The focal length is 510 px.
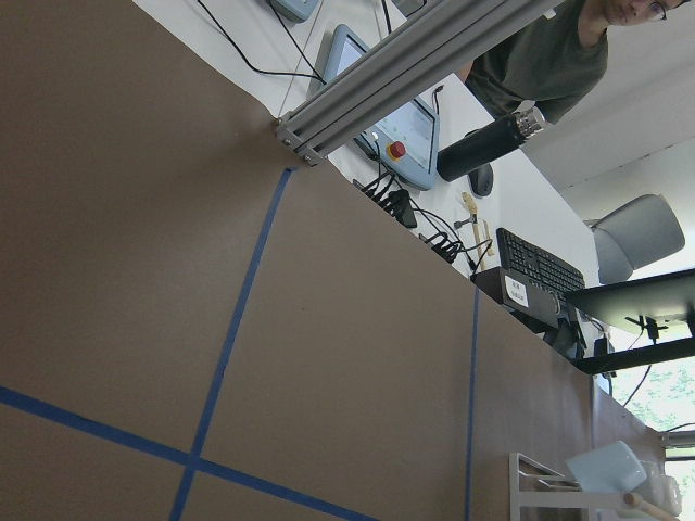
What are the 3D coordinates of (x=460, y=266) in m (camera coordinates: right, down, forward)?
(0.231, 0.006, 1.035)

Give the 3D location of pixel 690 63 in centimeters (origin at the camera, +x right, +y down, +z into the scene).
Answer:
(144.5, -84.6, 211.7)

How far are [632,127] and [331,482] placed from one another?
2238 mm

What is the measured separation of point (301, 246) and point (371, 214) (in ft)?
0.50

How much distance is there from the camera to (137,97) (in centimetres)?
49.6

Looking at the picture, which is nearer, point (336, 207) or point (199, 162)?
point (199, 162)

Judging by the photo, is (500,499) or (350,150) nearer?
(500,499)

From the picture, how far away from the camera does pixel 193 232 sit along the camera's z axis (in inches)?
19.51

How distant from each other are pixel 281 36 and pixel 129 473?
716mm

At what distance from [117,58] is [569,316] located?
110.1cm

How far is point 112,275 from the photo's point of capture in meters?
0.43

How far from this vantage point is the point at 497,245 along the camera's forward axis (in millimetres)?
1180

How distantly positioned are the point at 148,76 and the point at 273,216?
0.19 m

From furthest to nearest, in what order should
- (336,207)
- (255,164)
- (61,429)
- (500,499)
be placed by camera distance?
(500,499), (336,207), (255,164), (61,429)

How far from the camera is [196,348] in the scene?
0.46 m

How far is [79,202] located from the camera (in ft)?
1.40

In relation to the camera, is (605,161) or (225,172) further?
(605,161)

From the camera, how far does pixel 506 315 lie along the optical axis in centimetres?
89.1

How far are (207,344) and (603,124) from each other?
7.728 feet

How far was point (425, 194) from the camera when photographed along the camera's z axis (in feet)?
3.35

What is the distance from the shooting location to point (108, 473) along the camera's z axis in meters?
0.38

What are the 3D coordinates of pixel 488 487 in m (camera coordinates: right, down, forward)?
(0.195, 0.312, 0.701)

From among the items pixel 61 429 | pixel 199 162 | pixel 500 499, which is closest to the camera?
pixel 61 429
